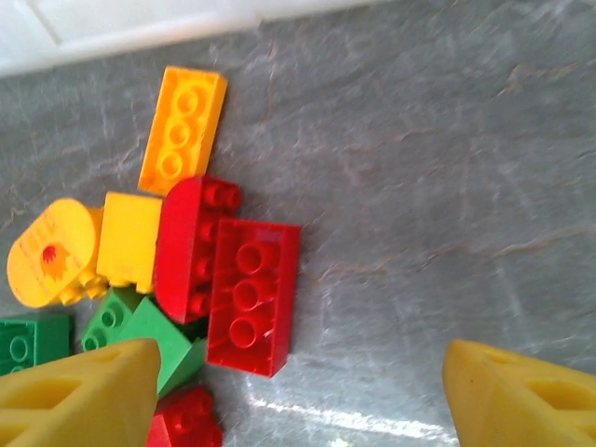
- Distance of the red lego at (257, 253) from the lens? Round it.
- 6 inches
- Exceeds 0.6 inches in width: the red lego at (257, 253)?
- yes
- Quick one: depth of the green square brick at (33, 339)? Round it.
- 7 inches
